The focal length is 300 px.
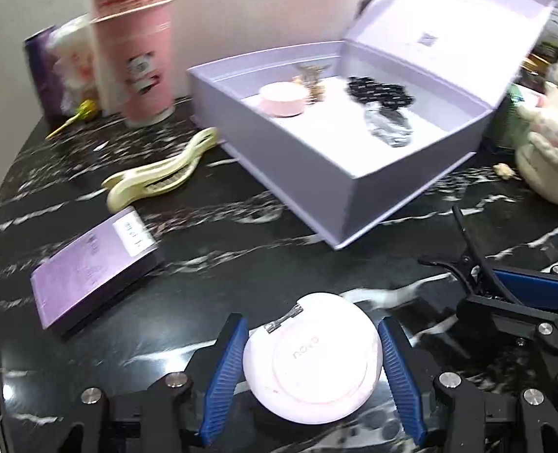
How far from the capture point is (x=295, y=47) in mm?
317

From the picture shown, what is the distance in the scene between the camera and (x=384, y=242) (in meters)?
0.20

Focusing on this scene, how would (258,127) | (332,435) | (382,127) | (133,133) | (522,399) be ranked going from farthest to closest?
1. (133,133)
2. (382,127)
3. (258,127)
4. (332,435)
5. (522,399)

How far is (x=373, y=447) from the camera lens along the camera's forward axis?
0.11 metres

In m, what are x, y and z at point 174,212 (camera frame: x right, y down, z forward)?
(-0.077, -0.011, 0.211)

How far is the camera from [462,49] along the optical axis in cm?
25.0

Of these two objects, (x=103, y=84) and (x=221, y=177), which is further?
(x=103, y=84)

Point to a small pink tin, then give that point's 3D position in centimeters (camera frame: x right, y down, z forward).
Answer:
(283,98), at (0.2, -12.7, 28.1)

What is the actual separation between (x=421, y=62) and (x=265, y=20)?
19.0 centimetres

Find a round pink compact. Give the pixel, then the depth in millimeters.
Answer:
[311, 375], 98 millimeters

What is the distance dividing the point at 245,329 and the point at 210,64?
0.869 feet

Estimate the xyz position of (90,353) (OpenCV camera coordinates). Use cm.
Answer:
(-11.3, 7.1, 13.9)

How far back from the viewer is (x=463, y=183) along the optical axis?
0.24 metres

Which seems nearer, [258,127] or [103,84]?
[258,127]

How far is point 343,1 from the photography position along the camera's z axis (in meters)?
0.31

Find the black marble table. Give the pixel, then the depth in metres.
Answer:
(224, 255), 0.187 metres

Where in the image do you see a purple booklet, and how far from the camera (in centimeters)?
(91,265), 16.0 centimeters

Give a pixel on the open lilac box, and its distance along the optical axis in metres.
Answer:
(360,186), 0.156 metres

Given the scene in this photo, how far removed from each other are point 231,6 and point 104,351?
35.3 centimetres

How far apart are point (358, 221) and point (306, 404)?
0.12 m

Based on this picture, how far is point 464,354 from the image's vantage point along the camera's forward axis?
13.9cm

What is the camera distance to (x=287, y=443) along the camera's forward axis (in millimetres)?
114
